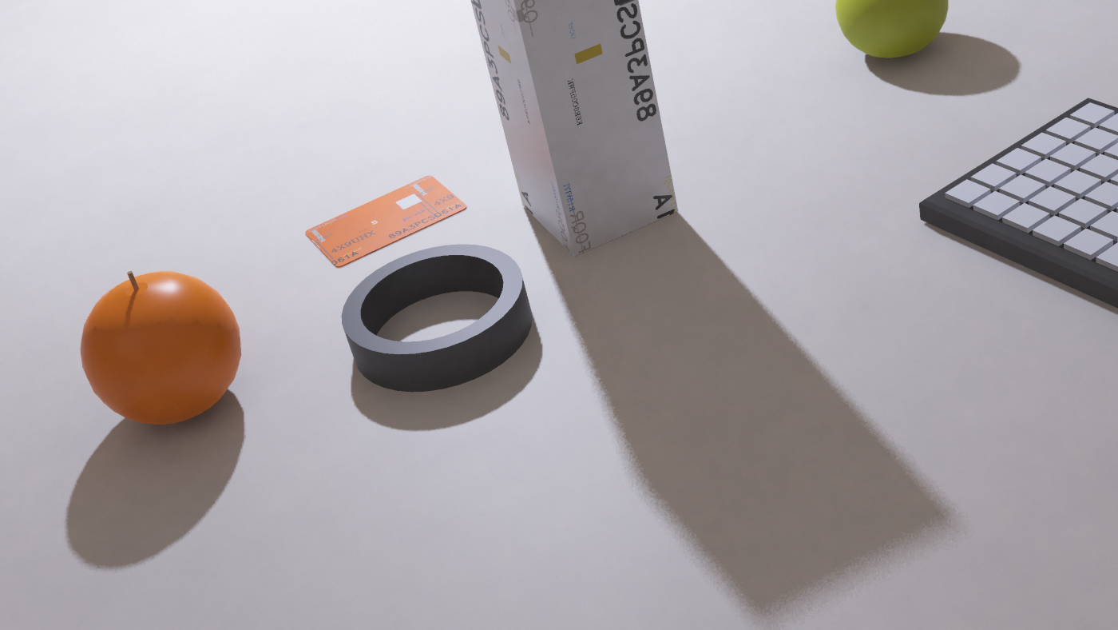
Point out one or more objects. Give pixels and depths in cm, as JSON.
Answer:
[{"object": "card", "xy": [385, 221], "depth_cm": 94.6}]

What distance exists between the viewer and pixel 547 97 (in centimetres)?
82.0

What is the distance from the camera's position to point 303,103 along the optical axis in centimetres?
110.1

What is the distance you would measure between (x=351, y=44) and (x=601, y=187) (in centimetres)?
37.4

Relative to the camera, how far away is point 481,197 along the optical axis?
0.947 m

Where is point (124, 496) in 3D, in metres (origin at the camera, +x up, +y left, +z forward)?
(-0.089, 0.212, 0.782)

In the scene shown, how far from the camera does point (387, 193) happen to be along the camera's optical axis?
3.191 feet

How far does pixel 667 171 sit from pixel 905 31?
7.36 inches

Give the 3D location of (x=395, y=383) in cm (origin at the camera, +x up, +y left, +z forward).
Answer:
(-3.4, 8.2, 80.4)

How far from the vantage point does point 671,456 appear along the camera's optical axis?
72.4 cm

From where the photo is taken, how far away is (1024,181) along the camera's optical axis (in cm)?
81.5

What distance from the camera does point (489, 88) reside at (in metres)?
1.062

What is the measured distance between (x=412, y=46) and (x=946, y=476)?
0.595 metres

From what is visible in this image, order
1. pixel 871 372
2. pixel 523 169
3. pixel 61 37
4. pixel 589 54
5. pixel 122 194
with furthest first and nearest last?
pixel 61 37, pixel 122 194, pixel 523 169, pixel 589 54, pixel 871 372

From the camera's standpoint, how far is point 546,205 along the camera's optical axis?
0.883 m

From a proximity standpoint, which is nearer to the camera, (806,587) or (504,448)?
(806,587)

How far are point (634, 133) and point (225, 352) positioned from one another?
243 millimetres

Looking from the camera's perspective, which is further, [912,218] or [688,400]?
[912,218]
